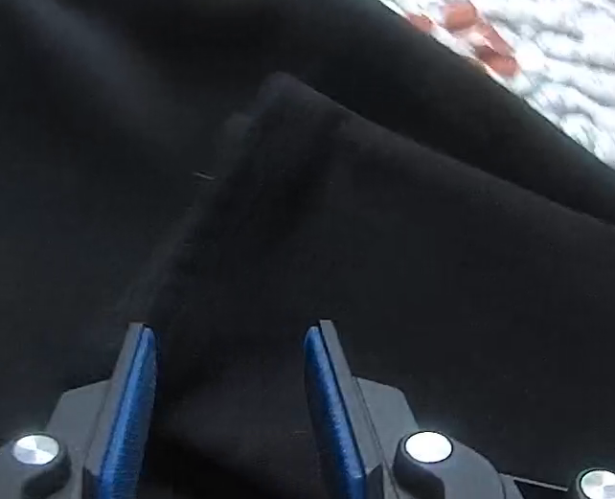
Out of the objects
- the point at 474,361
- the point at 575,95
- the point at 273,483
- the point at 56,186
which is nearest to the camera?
the point at 273,483

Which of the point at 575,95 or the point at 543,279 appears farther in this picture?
the point at 575,95

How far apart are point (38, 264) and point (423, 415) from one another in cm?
12.9

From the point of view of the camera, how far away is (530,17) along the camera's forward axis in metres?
0.24

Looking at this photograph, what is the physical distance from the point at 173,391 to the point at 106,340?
2.7 centimetres

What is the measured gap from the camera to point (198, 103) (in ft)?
0.67

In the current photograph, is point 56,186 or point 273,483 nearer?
point 273,483

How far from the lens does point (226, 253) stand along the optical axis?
0.17 meters

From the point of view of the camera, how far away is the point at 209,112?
203 millimetres

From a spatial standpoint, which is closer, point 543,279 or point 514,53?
point 543,279

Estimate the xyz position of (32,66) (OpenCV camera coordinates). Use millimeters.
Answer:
(-106, -70, 201)

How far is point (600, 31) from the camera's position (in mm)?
232

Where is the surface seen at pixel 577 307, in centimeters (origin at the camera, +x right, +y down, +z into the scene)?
(8.5, 2.0, 17.1)

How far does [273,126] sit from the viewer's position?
18.4 centimetres

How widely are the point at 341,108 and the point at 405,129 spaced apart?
0.03 m

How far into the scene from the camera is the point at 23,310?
0.17 meters

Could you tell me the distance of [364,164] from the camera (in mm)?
186

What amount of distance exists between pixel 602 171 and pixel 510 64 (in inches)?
2.43

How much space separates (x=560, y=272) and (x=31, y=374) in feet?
0.55

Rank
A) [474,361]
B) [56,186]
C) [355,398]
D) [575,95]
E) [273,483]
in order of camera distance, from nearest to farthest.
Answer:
1. [355,398]
2. [273,483]
3. [474,361]
4. [56,186]
5. [575,95]

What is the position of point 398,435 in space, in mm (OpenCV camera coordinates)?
(15, 30, 91)

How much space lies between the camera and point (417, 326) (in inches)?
6.75

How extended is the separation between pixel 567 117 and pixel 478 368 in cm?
11.1
